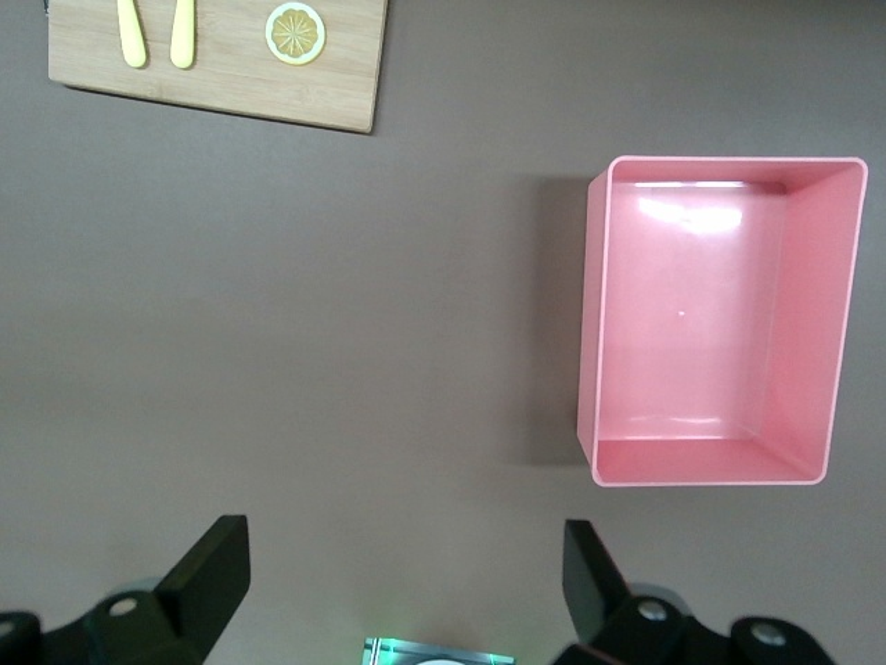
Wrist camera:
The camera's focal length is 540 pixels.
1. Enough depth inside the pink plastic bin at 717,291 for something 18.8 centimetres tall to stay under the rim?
no
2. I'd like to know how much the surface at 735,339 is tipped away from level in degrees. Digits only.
0
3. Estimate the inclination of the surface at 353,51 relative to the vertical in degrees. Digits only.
89
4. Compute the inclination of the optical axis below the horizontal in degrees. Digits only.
80
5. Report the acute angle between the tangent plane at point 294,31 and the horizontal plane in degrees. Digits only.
1
